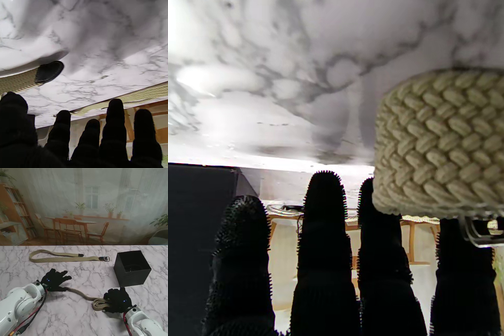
Prompt: What distance separates the braided coil at [474, 142] from the surface at [417, 87]?
Response: 1.8 centimeters

Prompt: Compare the depth of the surface at [501, 250] and the surface at [251, 33]. Which is farther?
Response: The surface at [501, 250]

Prompt: Give the depth of the braided coil at [474, 142] relative to the camera.
Response: 5.6 centimeters

Prompt: Camera distance of the surface at [417, 87]?
Response: 6.3 centimeters

Prompt: Give me the depth of the surface at [185, 153].
Response: 14.9 centimeters

